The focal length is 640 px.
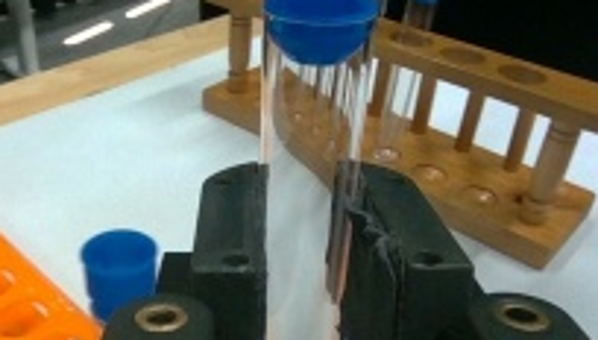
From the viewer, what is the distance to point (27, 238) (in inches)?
12.20

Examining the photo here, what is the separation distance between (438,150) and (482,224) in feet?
0.214

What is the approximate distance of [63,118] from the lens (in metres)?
0.415

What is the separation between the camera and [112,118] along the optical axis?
420 mm

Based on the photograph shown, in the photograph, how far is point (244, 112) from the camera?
16.46 inches

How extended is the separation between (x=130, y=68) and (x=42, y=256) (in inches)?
10.56

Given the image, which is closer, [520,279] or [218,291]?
[218,291]

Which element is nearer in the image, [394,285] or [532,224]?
[394,285]

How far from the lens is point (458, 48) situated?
33.5cm

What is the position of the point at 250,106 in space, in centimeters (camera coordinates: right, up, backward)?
(-3.2, 4.1, -41.8)

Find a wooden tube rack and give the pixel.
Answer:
[441, 95]

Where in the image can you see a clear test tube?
[297, 329]

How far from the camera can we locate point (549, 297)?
1.011 feet

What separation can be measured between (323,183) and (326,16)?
0.023 metres

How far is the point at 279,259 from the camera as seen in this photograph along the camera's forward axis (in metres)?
0.085

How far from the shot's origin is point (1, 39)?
203.8cm

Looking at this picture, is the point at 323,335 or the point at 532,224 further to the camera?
the point at 532,224

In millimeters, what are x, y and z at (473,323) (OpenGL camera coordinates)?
(19, -17, -71)

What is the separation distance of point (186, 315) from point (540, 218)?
0.292 meters
